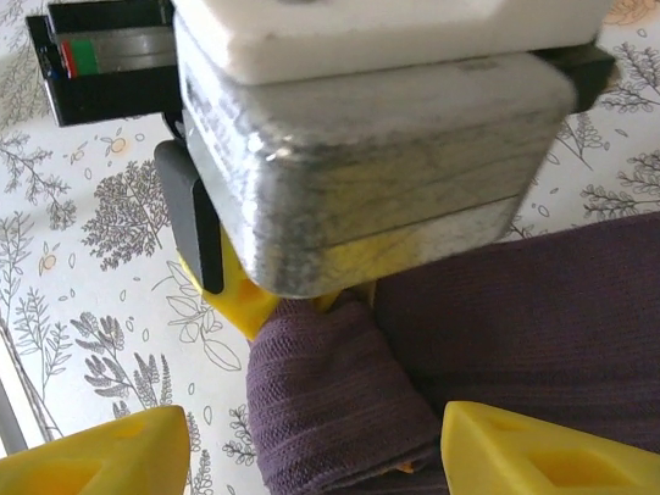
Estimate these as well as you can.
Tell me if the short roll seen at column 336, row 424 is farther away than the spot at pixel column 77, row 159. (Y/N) N.
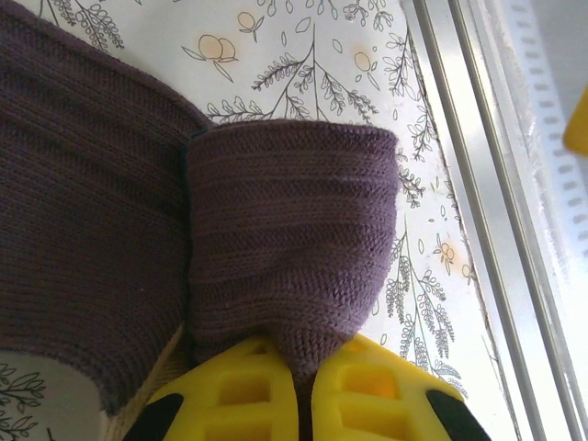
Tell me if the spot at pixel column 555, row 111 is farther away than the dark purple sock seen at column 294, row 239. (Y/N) Y.
